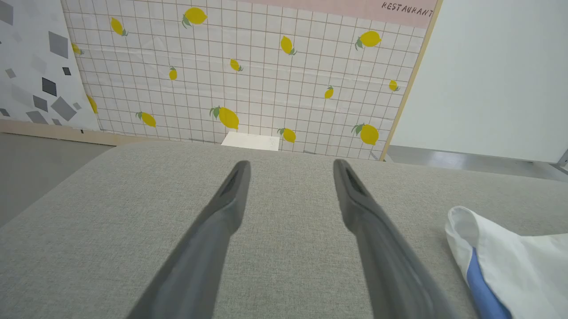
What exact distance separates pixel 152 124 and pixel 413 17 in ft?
3.616

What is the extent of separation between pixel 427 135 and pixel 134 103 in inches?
55.42

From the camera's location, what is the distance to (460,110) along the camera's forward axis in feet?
3.432

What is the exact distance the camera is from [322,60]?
0.801 metres

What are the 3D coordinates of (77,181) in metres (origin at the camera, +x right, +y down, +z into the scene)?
(-0.294, 0.043, 0.301)

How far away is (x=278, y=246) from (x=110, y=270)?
161 mm

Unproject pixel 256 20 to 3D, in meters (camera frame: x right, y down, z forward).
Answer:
(-0.090, -0.453, 0.740)

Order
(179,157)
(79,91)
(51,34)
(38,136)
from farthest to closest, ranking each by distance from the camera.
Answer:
1. (38,136)
2. (79,91)
3. (51,34)
4. (179,157)

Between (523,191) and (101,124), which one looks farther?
(101,124)

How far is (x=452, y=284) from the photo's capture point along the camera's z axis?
208 millimetres

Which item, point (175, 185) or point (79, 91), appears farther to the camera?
point (79, 91)

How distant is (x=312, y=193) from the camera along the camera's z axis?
0.311 m

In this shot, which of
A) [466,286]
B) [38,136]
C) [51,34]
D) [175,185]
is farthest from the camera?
[38,136]

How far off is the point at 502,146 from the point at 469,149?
186mm

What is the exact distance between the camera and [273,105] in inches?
35.15

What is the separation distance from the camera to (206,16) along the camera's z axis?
737 millimetres

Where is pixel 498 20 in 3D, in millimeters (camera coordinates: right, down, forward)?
(886, -541, 834)

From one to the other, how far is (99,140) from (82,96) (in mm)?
221

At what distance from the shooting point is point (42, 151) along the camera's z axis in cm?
94.2

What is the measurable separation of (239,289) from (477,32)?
1250 mm

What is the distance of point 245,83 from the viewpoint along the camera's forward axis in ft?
2.797

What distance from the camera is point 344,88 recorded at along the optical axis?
848mm
